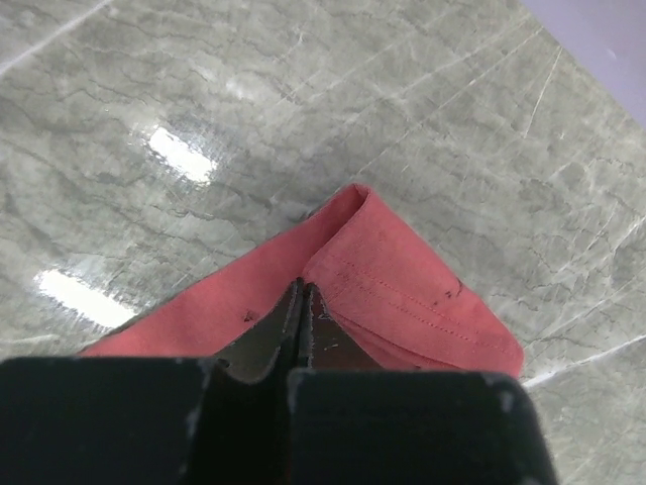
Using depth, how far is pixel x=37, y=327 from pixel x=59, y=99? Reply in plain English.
In the real scene, pixel x=37, y=327 and pixel x=59, y=99 are separated by 8.2 centimetres, point to point.
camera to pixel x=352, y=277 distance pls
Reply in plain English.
Seen from the camera, pixel x=352, y=277 lies at a depth of 15.9 centimetres.
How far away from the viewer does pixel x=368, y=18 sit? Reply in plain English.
From the lens, pixel x=368, y=18 is about 14.9 centimetres away.
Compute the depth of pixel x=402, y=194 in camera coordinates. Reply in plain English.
The distance between the camera and pixel x=402, y=194 comes out to 16.1 centimetres.
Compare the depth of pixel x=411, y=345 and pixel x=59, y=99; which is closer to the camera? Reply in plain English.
In this photo, of pixel x=411, y=345 and pixel x=59, y=99, the one closer to the camera is pixel x=59, y=99.
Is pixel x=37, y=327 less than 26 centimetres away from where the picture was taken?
Yes.
